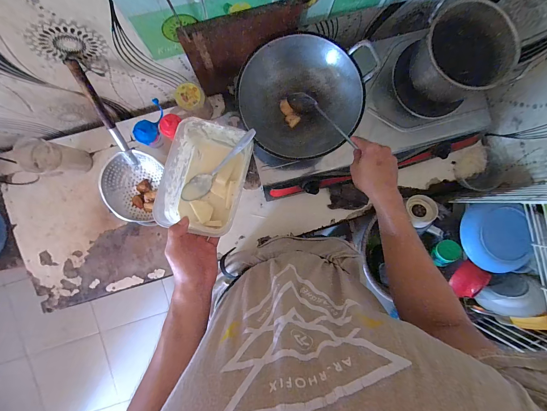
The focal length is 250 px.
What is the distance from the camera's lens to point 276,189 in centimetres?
74.1

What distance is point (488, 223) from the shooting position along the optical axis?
70.5 cm

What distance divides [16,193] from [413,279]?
107.8cm

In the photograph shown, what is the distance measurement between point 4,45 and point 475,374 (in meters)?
0.795

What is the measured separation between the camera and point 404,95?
0.718 m

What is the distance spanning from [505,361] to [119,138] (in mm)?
804

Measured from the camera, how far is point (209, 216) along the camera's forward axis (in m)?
0.430

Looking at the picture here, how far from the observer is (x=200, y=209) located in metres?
0.430

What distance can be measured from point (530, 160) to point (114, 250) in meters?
1.294

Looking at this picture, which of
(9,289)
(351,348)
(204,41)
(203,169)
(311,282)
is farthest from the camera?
(9,289)

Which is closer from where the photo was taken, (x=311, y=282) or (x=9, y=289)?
(x=311, y=282)

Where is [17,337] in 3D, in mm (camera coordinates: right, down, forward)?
(-1384, 712, 1366)

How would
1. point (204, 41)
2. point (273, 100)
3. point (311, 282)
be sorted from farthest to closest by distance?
1. point (273, 100)
2. point (204, 41)
3. point (311, 282)

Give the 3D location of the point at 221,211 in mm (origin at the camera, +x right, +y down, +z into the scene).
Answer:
(-90, 10, 437)

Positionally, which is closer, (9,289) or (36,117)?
(36,117)

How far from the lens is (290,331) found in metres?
0.244

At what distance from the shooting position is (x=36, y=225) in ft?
2.513

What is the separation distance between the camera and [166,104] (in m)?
0.789

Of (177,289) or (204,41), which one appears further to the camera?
(204,41)

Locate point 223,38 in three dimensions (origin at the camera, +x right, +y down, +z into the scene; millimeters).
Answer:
(-115, -380, 577)

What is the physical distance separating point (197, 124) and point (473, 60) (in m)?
0.710

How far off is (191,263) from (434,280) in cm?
36.8

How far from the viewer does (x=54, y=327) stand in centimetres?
139.6
